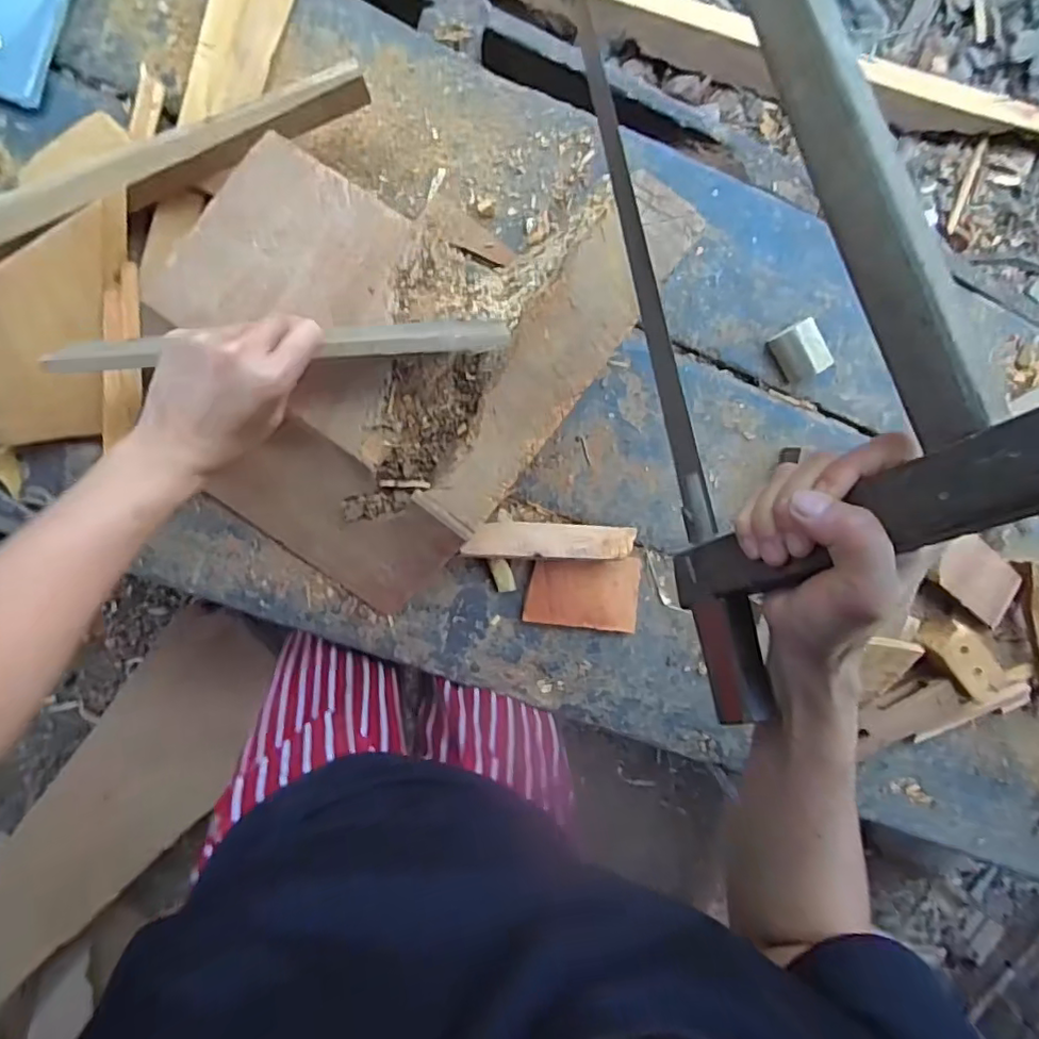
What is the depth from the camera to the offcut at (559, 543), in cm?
67.7
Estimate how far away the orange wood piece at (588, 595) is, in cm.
70.4
